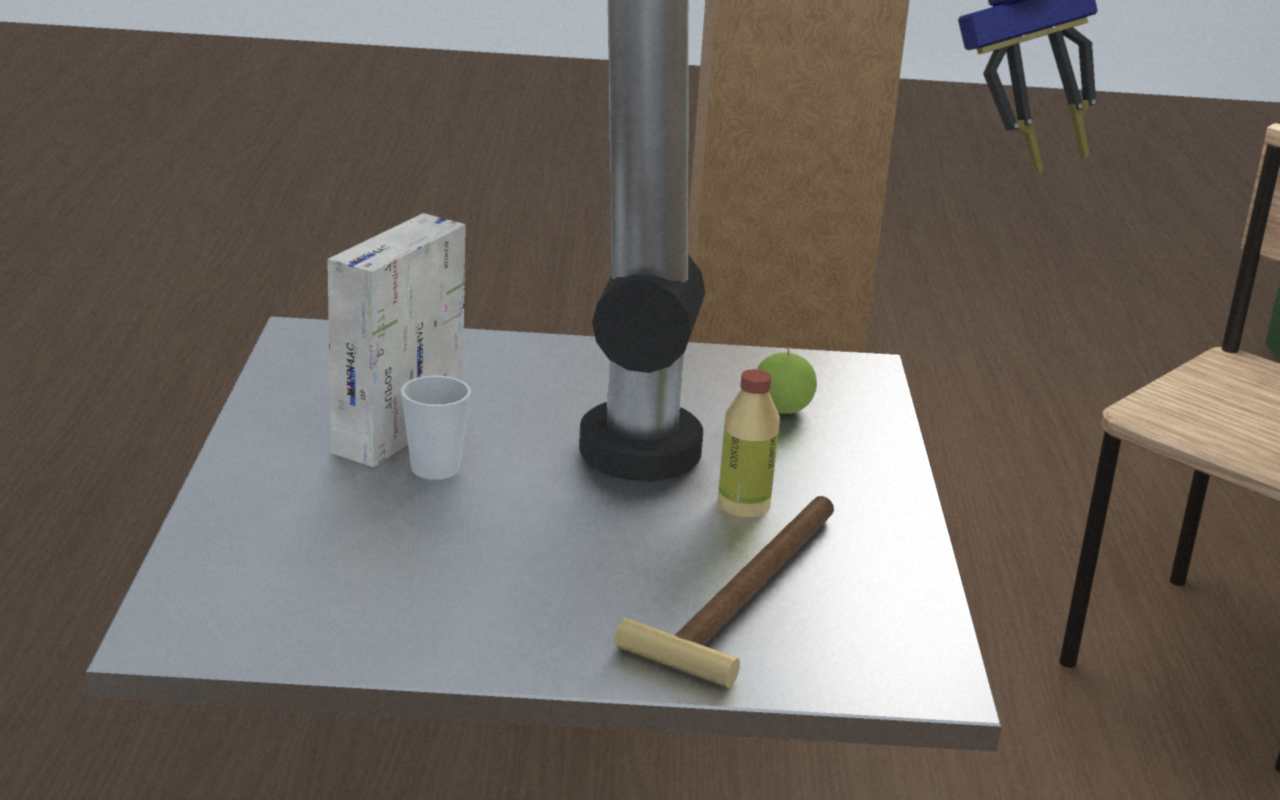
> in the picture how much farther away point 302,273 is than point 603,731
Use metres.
1.55
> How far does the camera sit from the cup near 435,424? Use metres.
1.79
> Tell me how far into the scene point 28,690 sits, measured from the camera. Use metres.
2.71
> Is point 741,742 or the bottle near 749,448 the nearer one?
bottle near 749,448
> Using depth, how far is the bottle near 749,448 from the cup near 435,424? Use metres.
0.32
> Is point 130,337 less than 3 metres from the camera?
No
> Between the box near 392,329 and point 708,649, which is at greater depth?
box near 392,329
